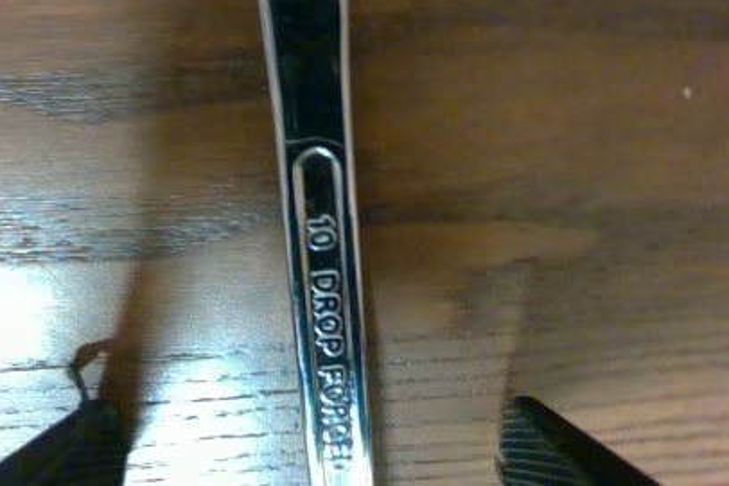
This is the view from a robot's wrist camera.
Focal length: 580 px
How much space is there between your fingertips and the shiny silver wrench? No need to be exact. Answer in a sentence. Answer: It's 0.04 m.
